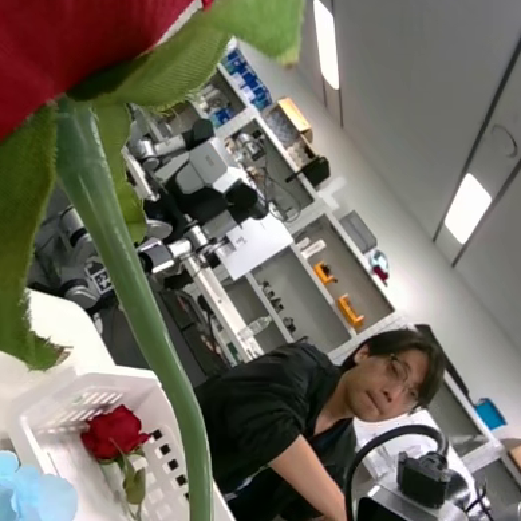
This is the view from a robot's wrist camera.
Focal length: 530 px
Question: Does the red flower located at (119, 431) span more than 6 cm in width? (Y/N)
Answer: Y

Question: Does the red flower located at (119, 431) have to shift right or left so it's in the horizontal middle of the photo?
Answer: right

